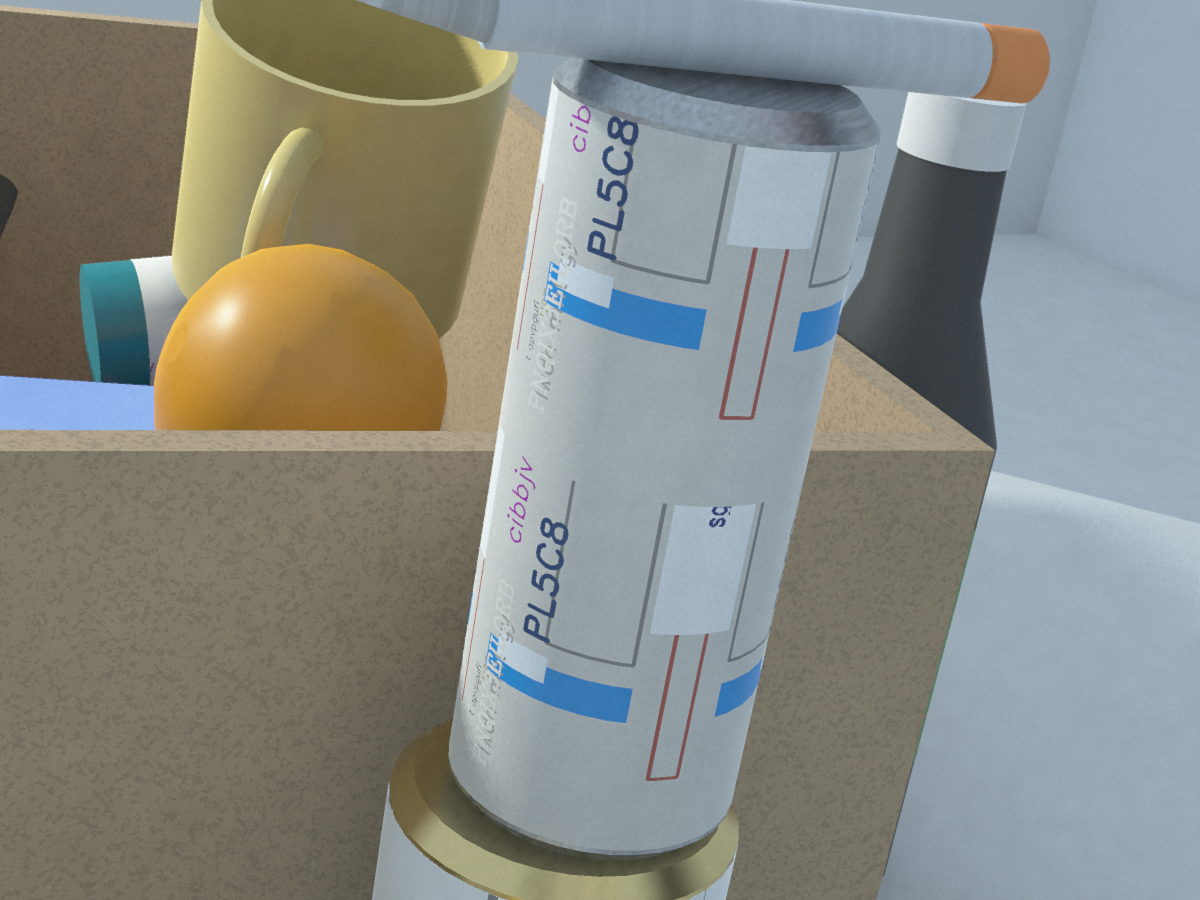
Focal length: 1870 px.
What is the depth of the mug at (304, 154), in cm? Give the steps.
True span: about 8.8 cm
Opposite edges: (186, 136), (488, 183)
Span in pixels = sqrt((488 - 186)^2 + (183 - 136)^2) = 306 px
Depth = focal length * true span / span in pixels = 1870 * 8.8 / 306 = 53.8 cm
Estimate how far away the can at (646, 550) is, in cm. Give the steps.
True span: about 13.4 cm
Opposite edges: (599, 859), (721, 73)
Span in pixels = sqrt((721 - 599)^2 + (859 - 73)^2) = 795 px
Depth = focal length * true span / span in pixels = 1870 * 13.4 / 795 = 31.5 cm
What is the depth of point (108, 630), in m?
0.349
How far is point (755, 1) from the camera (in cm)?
29.4
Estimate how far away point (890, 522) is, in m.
0.410
